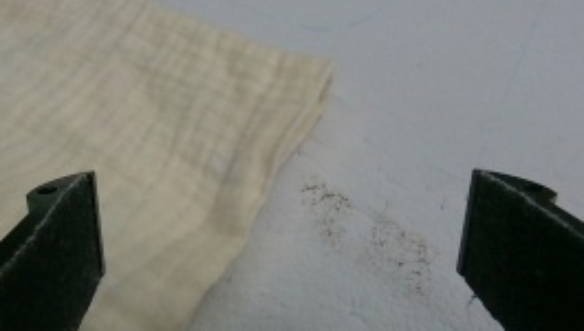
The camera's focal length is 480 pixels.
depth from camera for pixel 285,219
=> In camera coordinates, pixel 285,219 has a depth of 162 mm.
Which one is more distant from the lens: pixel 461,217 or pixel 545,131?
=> Between pixel 461,217 and pixel 545,131, the object deeper in the scene is pixel 545,131.
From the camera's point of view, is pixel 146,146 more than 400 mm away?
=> no
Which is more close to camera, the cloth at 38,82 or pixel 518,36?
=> Between the cloth at 38,82 and pixel 518,36, the one closer to the camera is the cloth at 38,82.
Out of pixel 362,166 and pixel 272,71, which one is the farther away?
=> When pixel 362,166 and pixel 272,71 are compared by camera distance, the farther is pixel 272,71.
